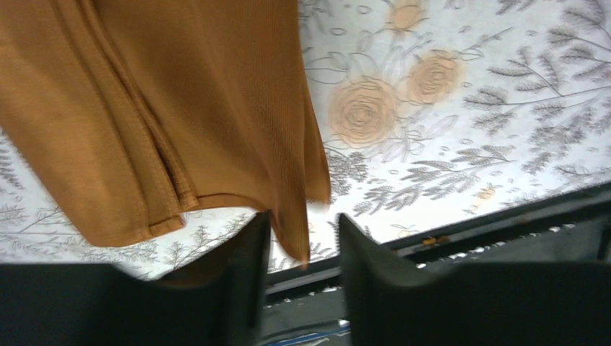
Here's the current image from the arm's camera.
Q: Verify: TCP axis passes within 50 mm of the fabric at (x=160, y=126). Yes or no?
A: no
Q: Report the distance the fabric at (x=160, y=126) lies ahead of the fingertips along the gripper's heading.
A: about 51 mm
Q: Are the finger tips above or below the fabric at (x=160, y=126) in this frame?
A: below
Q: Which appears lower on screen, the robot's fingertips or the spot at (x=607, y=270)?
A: the spot at (x=607, y=270)
